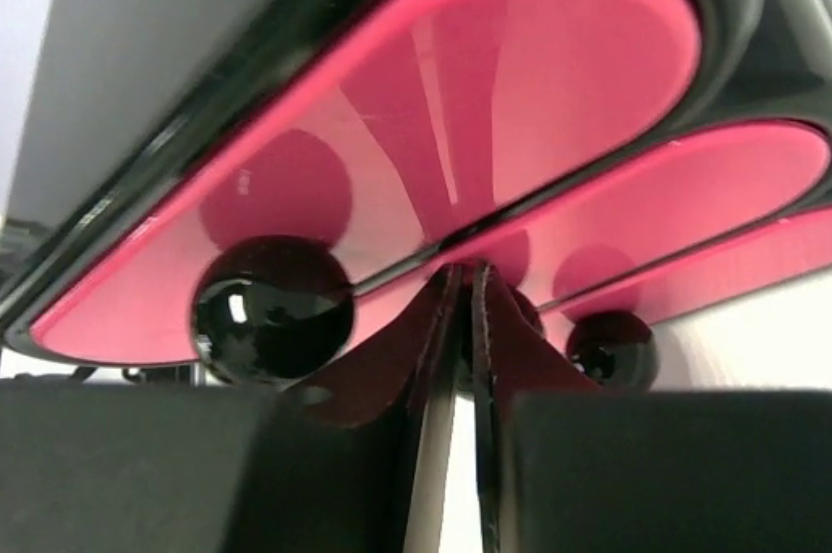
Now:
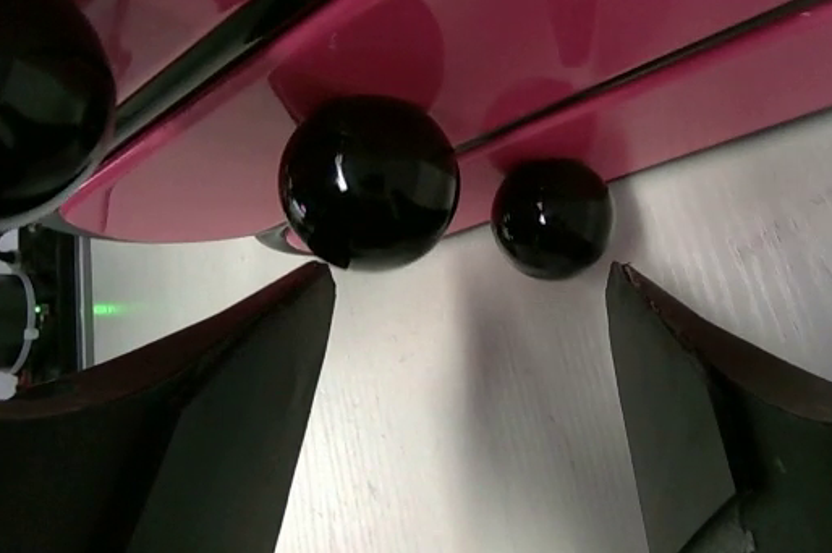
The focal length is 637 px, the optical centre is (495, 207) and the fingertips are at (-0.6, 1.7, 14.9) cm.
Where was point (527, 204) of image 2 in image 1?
[596, 347]
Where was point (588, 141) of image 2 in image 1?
[636, 299]
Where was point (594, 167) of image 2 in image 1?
[640, 315]
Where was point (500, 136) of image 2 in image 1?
[571, 299]
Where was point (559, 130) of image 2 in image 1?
[615, 293]
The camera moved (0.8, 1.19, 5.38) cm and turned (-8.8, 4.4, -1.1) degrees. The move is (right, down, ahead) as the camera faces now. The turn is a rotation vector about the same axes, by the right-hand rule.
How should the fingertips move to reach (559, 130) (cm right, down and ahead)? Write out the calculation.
Same point in image 1: (615, 293)
Lens distortion: small
With the camera's turn undone = (615, 293) rotated by (8.8, -4.4, 1.1) degrees = (563, 196)
Parallax in y = 196 − 130 = 66 px
Pixels from centre = 196 − 207 = -11 px
Depth = (focal length × move down − pixels from centre × move ahead) / parallax = (637 × 1.19 − (-11) × 5.38) / 66 = (758.03 − (-59.18)) / 66 = 817.21 / 66 = 12.4 cm
Right of the camera = (x − centre x) × depth / focal length = (559 − 495) × 12.4 / 637 = 1.2 cm
Down from the camera = (y − centre y) × depth / focal length = (130 − 207) × 12.4 / 637 = -1.5 cm
From the fingertips = (right, down, depth) − fingertips = (1.2, -1.5, 12.4) − (-0.6, 1.7, 14.9) = (1.8, -3.2, -2.5) cm
If I closed now, would that point be between the fingertips? no
